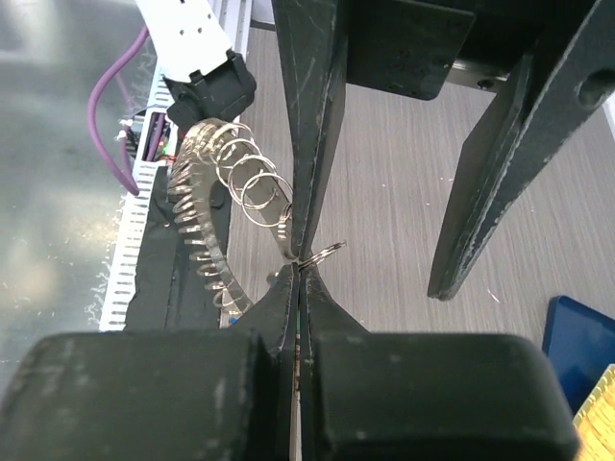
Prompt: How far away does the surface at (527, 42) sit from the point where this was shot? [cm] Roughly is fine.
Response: 12 cm.

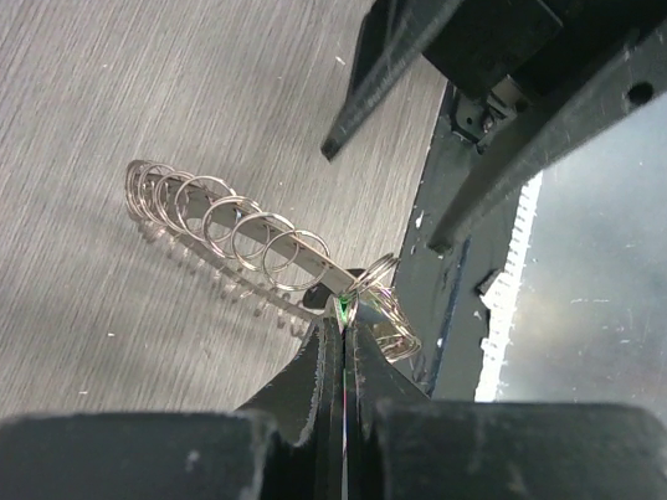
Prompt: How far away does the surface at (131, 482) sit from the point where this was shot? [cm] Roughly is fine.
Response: 3 cm.

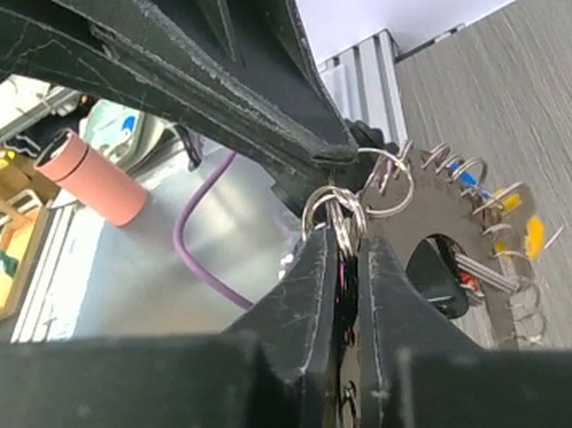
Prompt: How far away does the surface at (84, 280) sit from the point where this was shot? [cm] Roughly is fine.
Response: 86 cm.

